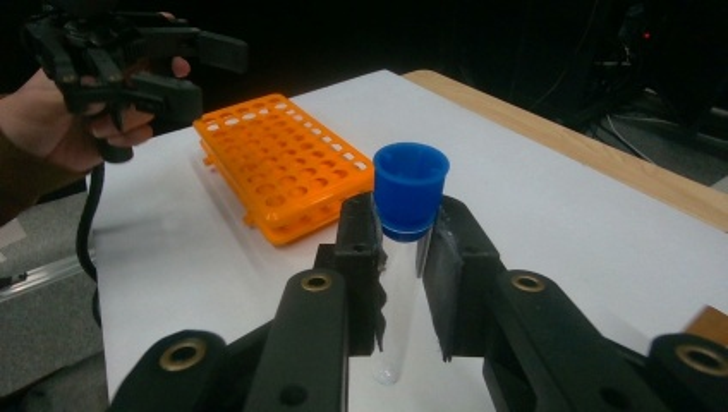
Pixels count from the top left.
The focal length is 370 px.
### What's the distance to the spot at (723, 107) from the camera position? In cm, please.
About 165.0 cm

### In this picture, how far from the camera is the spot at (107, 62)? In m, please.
About 0.227 m

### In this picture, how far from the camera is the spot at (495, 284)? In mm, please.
About 72 mm

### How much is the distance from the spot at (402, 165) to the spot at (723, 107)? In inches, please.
About 89.5 in

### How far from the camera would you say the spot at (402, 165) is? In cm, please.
About 8.5 cm

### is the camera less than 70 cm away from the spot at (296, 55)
Nope

